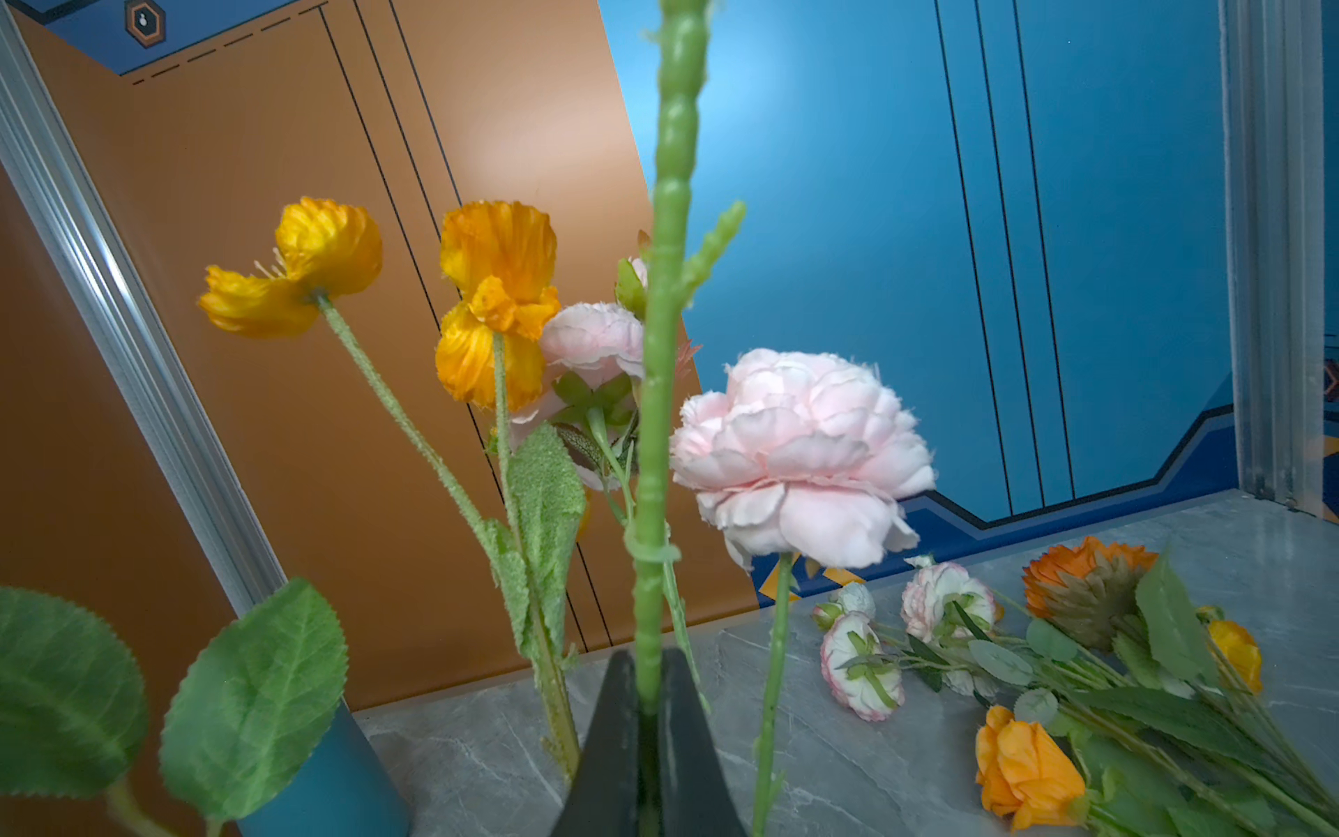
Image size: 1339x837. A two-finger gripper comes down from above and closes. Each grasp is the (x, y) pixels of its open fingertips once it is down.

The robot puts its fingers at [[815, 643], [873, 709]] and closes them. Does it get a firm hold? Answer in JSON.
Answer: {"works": true}

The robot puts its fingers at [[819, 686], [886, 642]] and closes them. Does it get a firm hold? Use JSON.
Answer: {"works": true}

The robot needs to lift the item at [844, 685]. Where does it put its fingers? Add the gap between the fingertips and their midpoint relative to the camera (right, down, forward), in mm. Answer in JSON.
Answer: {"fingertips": [[811, 650], [908, 686]], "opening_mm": 87, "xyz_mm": [181, 219, 418]}

